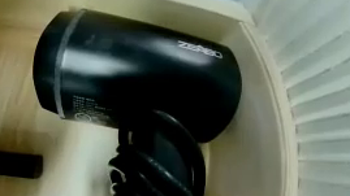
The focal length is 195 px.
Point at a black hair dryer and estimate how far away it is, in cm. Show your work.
Pixel: (133, 77)
Edge pixels: (130, 113), (148, 23)
Span in pixels = sqrt((148 - 130)**2 + (113 - 23)**2) = 92 px
Actual span ~ 5.4 cm
Distance from the camera = focal length * actual span / span in pixels = 195 * 5.4 / 92 = 11.4 cm
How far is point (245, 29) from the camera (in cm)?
12.0
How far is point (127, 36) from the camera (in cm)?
10.7
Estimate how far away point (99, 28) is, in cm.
10.6
